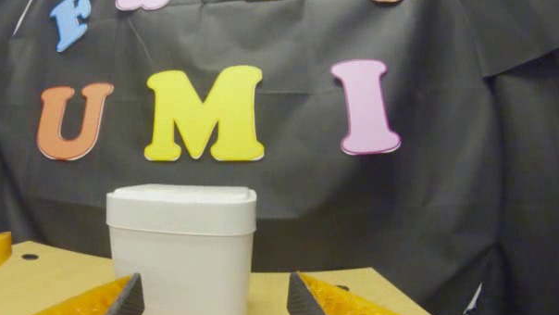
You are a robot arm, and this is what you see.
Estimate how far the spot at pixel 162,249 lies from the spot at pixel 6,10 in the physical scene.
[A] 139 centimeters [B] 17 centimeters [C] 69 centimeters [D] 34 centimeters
[A] 139 centimeters
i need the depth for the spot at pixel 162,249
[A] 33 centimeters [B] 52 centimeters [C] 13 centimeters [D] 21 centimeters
[A] 33 centimeters
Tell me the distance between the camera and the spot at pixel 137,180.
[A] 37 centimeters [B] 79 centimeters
[B] 79 centimeters
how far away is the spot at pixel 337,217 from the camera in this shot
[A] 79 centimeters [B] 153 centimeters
[A] 79 centimeters
